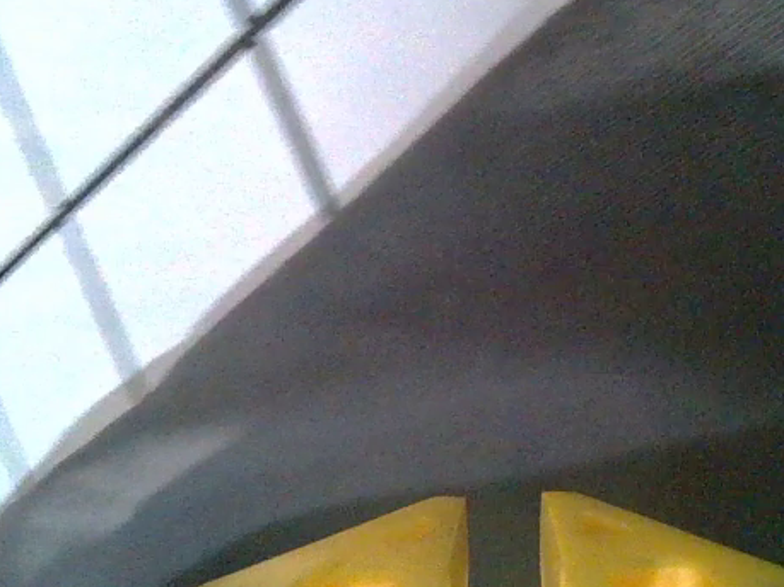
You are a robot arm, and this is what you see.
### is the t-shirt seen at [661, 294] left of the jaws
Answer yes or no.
No

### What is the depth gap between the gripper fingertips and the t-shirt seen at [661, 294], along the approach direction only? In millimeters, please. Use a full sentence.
Looking down the gripper's axis, the fingertips are behind the t-shirt seen at [661, 294] by 30 millimeters.

